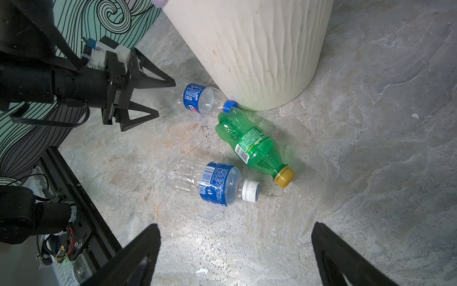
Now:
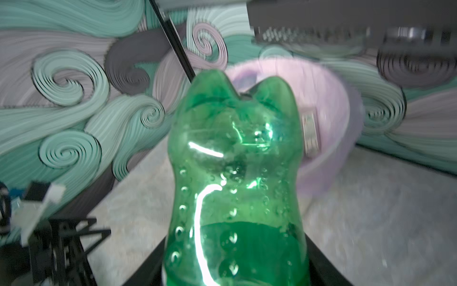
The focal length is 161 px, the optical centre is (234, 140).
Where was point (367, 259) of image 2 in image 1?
[392, 116]
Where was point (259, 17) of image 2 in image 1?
out of view
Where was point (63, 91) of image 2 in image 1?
out of view
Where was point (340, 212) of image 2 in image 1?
[358, 73]
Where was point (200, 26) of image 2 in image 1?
out of view
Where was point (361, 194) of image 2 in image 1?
[389, 47]
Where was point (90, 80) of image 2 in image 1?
out of view
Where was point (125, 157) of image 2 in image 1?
hidden
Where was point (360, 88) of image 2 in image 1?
out of view
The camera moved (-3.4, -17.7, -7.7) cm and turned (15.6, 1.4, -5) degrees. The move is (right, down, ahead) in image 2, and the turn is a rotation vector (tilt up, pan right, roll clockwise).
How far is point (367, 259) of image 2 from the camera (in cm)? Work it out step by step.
Same point in image 1: (392, 116)
Lens distortion: small, but non-square pixels can throw off triangulation
Depth ≈ 33.5 cm
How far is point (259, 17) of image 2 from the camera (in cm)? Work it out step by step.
Same point in image 1: out of view, so can't triangulate
Depth ≈ 26.4 cm
